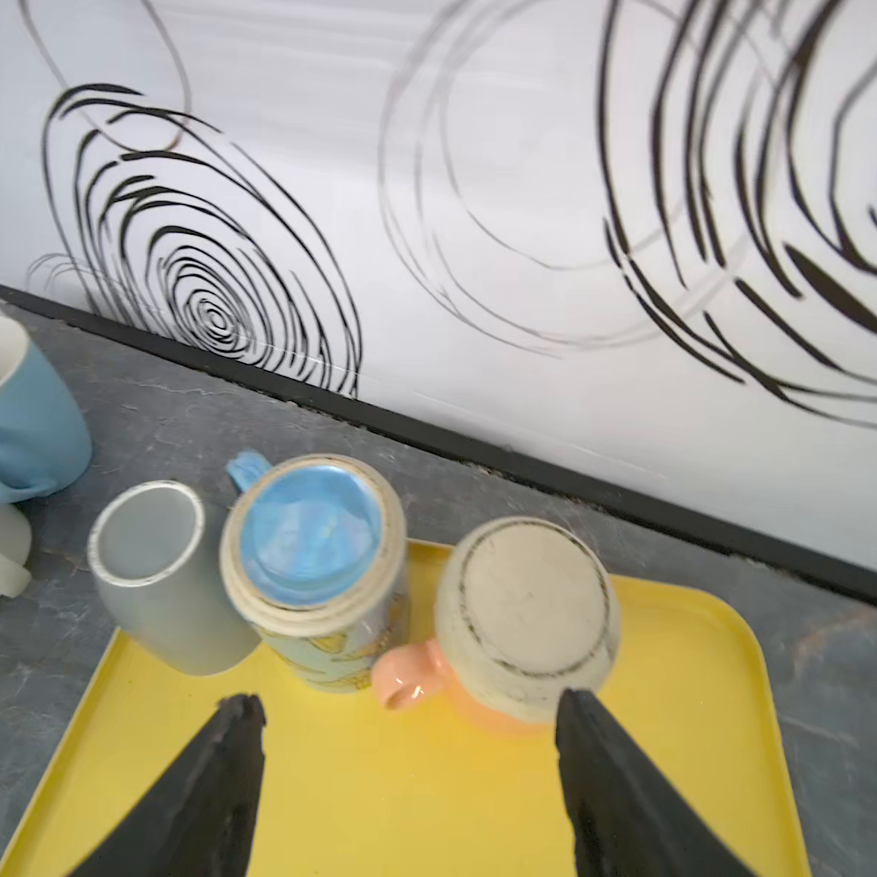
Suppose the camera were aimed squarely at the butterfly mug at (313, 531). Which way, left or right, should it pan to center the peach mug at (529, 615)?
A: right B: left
A: right
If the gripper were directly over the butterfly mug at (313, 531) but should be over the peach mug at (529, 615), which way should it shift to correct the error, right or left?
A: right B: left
A: right
